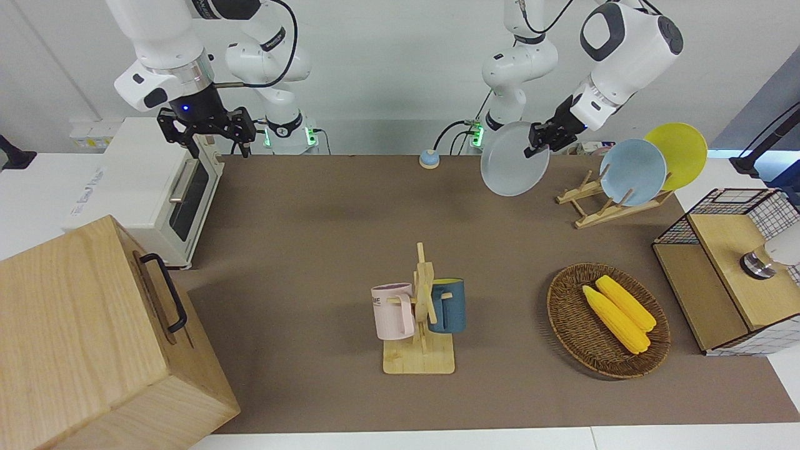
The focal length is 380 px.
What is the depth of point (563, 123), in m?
0.798
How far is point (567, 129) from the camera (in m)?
0.800
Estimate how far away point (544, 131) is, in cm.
84.6
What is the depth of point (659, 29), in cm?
62.8
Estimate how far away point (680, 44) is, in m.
0.640
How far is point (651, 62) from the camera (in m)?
0.650
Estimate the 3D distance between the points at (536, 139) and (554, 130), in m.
0.039
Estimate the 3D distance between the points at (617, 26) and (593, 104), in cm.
13.4
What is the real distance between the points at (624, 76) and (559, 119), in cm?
14.5
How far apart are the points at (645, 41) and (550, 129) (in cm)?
22.6
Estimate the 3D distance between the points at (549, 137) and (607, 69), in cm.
18.1
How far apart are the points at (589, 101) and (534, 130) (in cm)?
12.9
